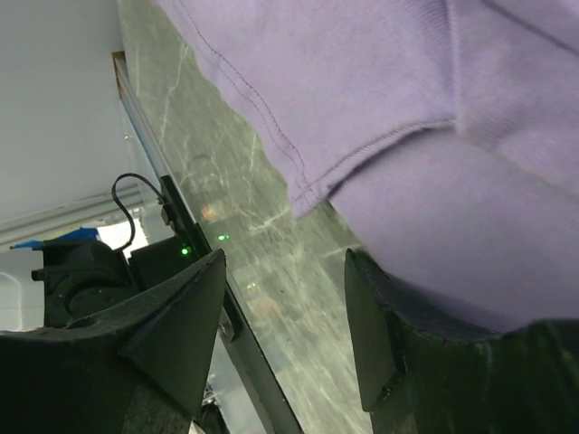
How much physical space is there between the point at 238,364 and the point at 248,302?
0.447 ft

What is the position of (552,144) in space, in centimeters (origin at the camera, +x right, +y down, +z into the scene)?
(4.6, -1.3, 6.3)

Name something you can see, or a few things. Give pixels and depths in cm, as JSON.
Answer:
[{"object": "lavender hem", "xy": [382, 139], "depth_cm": 9.7}]

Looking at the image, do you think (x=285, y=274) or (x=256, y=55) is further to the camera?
(x=285, y=274)

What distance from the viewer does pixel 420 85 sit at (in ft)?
0.262

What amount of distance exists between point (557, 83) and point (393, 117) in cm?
3.5

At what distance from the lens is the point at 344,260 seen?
0.156m

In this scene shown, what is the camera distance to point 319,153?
12.4cm

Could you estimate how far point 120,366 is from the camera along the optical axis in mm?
64

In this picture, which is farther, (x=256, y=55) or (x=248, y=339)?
(x=248, y=339)

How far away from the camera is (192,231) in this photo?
1.251 ft

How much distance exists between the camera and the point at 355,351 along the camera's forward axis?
12.6cm

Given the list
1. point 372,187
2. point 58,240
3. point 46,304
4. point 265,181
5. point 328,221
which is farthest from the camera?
point 58,240

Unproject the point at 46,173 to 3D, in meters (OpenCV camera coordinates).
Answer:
(-0.401, -0.067, 0.565)

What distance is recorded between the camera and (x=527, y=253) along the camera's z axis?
8.5cm

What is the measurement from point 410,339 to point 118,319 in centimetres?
6.2

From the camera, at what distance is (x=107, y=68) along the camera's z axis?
1.562ft

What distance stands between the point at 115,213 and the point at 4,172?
7.42 inches
